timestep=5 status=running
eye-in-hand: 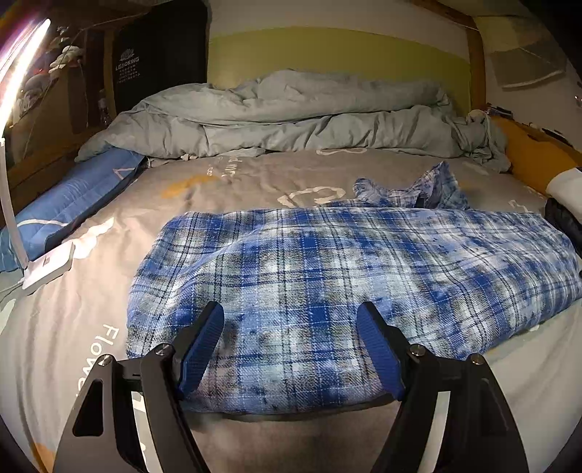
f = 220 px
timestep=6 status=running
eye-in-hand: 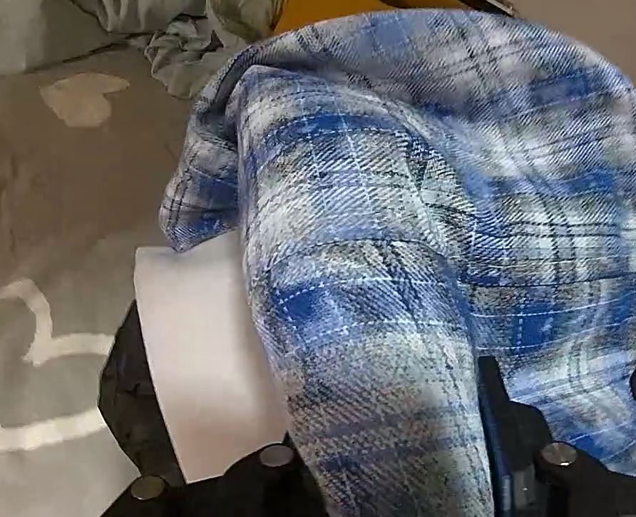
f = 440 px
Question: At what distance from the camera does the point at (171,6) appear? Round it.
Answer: 22 inches

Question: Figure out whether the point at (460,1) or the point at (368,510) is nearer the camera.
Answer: the point at (368,510)

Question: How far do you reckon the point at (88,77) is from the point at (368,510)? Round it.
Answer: 23 inches

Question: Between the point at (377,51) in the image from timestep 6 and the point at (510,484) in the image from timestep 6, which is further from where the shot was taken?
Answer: the point at (377,51) in the image from timestep 6

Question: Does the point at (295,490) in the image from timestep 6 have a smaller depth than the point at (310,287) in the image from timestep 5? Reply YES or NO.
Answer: YES

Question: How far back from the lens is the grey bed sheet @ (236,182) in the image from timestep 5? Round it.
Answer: 18 inches

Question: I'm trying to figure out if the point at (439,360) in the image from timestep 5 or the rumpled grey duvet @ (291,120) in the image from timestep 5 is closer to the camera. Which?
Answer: the point at (439,360) in the image from timestep 5

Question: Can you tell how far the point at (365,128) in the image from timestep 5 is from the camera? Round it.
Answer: 23 inches

